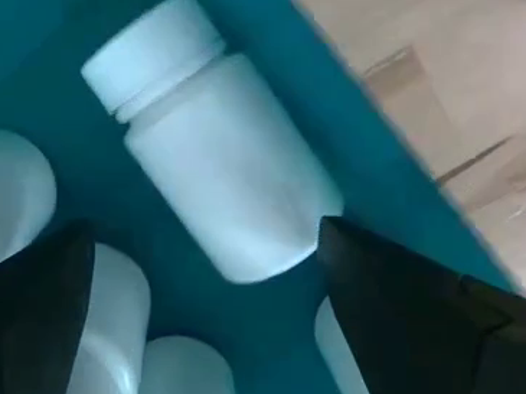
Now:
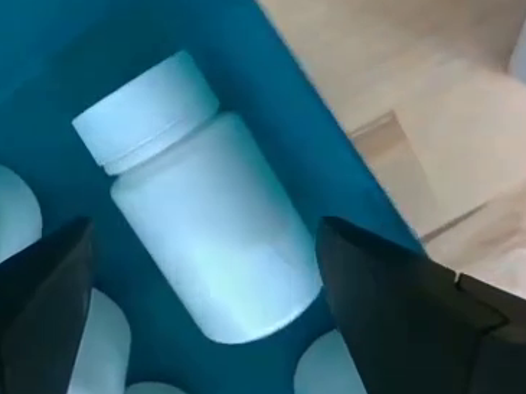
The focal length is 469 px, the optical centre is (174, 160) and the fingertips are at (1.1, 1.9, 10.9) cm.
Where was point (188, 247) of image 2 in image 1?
[200, 188]
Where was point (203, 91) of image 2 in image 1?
[207, 31]
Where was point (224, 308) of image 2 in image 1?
[239, 248]
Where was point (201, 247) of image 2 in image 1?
[214, 187]
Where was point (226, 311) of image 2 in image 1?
[242, 251]
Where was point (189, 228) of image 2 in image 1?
[200, 166]
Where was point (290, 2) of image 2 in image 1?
out of view
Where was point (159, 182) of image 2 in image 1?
[168, 123]
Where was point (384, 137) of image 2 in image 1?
[400, 73]
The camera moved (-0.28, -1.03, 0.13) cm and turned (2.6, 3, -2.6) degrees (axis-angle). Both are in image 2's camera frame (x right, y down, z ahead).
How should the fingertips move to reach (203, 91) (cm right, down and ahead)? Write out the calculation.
Same point in image 1: (207, 31)
Lens distortion: small
With the camera's turn undone = (207, 31) rotated by (-2.6, -3, 2.6) degrees = (187, 55)
Shift in y = 55 − 91 = -36 px
Pixels from centre = 55 − 160 = -105 px
Depth = (focal length × move down − pixels from centre × move ahead) ÷ shift = (469 × (-1.03) − (-105) × 0.13) ÷ (-36) = (-483.07 − (-13.65)) ÷ (-36) = -469.42 ÷ (-36) = 13.0 cm
Right of the camera = (x − centre x) × depth ÷ focal length = (203 − 174) × 13.0 ÷ 469 = 0.8 cm
Down from the camera = (y − centre y) × depth ÷ focal length = (91 − 160) × 13.0 ÷ 469 = -1.9 cm
From the fingertips = (right, down, depth) − fingertips = (0.8, -1.9, 13.0) − (1.1, 1.9, 10.9) = (-0.3, -3.8, 2.1) cm
If I closed now, would that point be between the fingertips? no
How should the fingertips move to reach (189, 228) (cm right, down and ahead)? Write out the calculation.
Same point in image 1: (200, 166)
Lens distortion: small
With the camera's turn undone = (200, 166) rotated by (-2.6, -3, 2.6) degrees = (175, 188)
Shift in y = 188 − 228 = -40 px
Pixels from centre = 188 − 160 = 28 px
Depth = (focal length × move down − pixels from centre × move ahead) ÷ shift = (469 × (-1.03) − 28 × 0.13) ÷ (-40) = (-483.07 − 3.64) ÷ (-40) = -486.71 ÷ (-40) = 12.2 cm
Right of the camera = (x − centre x) × depth ÷ focal length = (189 − 174) × 12.2 ÷ 469 = 0.4 cm
Down from the camera = (y − centre y) × depth ÷ focal length = (228 − 160) × 12.2 ÷ 469 = 1.8 cm
From the fingertips = (right, down, depth) − fingertips = (0.4, 1.8, 12.2) − (1.1, 1.9, 10.9) = (-0.7, -0.1, 1.3) cm
If I closed now, would that point be between the fingertips? maybe
